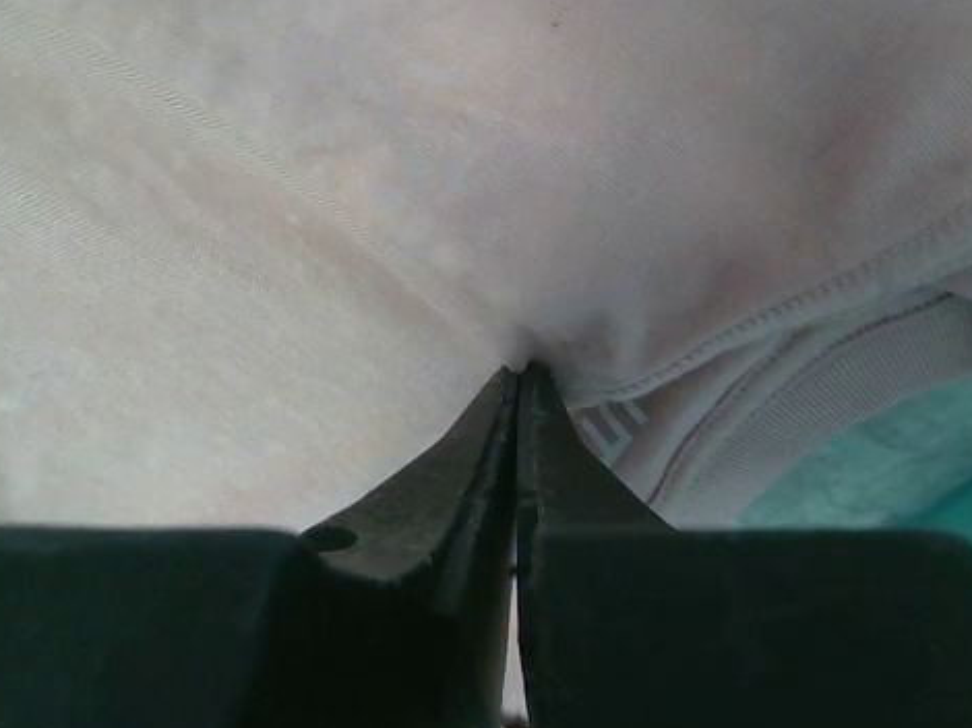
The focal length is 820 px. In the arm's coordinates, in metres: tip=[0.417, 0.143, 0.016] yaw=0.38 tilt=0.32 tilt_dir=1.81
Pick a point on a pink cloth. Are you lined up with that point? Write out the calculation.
Pink cloth: at (296, 114)
Where the gripper would land: (520, 383)
Gap right in the picture ≈ -0.032 m
Gap up in the picture ≈ 0.053 m
Picture right, in the arm's axes = (cos(yaw), sin(yaw)) = (cos(0.38), sin(0.38)) = (0.929, 0.371)
Picture up, in the arm's axes = (-sin(yaw), cos(yaw)) = (-0.371, 0.929)
Move = gap right × picture right + gap up × picture up = -0.032 × (0.929, 0.371) + 0.053 × (-0.371, 0.929) = (-0.049, 0.037) m
New position = tip + move = (0.417, 0.143) + (-0.049, 0.037) = (0.368, 0.180) m
Distance to move = √((-0.049)² + 0.037²) = 0.061 m
Lined up (within 0.02 m)? 0.061 ≥ 0.02, so no
